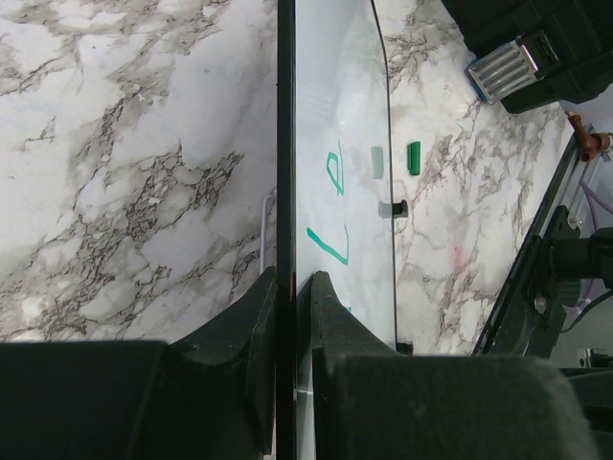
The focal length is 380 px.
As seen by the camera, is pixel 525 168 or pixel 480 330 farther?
pixel 525 168

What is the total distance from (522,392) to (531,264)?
2.011ft

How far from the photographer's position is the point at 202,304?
1.036 feet

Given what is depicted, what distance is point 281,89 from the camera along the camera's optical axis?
0.134 meters

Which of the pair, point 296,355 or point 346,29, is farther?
point 346,29

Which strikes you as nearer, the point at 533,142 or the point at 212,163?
the point at 212,163

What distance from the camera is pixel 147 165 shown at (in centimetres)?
30.4

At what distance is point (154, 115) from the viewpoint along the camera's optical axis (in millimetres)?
311

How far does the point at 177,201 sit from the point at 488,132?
463mm

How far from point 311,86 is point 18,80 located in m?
0.242

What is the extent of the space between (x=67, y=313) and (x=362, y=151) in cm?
24.0

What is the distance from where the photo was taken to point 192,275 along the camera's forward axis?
1.030 feet

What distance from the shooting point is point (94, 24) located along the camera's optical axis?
29.5 cm

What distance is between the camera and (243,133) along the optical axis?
0.351 m

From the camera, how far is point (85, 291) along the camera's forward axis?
27.3cm

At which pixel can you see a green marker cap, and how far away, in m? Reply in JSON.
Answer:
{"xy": [414, 158], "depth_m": 0.457}

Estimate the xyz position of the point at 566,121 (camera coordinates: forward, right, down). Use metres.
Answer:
(0.686, 0.477, -0.210)

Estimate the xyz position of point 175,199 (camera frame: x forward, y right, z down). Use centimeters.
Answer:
(31.3, -11.1, -2.9)
